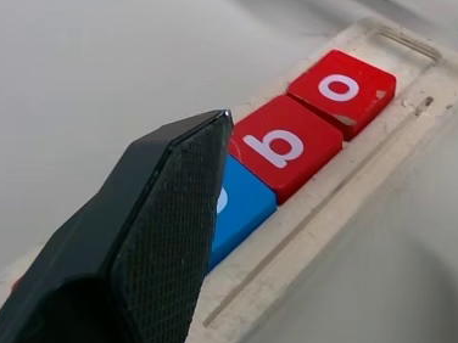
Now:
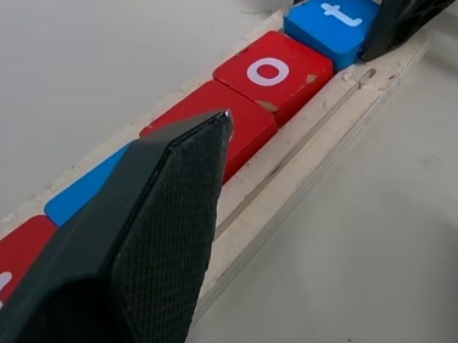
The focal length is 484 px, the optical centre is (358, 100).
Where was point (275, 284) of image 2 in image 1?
[341, 296]
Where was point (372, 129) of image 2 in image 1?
[429, 155]
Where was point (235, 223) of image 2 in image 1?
[302, 234]
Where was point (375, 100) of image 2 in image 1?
[432, 128]
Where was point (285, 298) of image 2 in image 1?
[350, 311]
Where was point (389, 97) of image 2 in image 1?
[444, 126]
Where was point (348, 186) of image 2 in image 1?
[408, 208]
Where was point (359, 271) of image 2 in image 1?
[421, 291]
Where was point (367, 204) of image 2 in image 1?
[426, 228]
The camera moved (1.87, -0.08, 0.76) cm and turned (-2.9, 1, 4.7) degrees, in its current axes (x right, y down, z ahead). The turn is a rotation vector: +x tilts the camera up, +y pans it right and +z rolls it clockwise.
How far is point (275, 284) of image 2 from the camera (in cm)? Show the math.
Same point in image 1: (341, 296)
Lens distortion: small
Corrected for the turn = (341, 296) rotated by (2.9, -1, -4.7) degrees = (348, 269)
Shift in x = 348 - 275 = 73 px
Pixels from centre = 348 - 358 = -10 px
Depth = (focal length × move right - pixels from centre × move ahead) / shift = (484 × 1.87 - (-10) × 0.76) / 73 = (905.08 - (-7.6)) / 73 = 912.68 / 73 = 12.5 cm
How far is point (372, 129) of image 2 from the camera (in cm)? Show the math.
Same point in image 1: (429, 155)
Lens distortion: small
Corrected for the turn = (429, 155) rotated by (2.9, -1, -4.7) degrees = (423, 125)
Shift in x = 423 - 372 = 51 px
Pixels from centre = 423 - 358 = 65 px
Depth = (focal length × move right - pixels from centre × move ahead) / shift = (484 × 1.87 - 65 × 0.76) / 51 = (905.08 - 49.4) / 51 = 855.68 / 51 = 16.8 cm
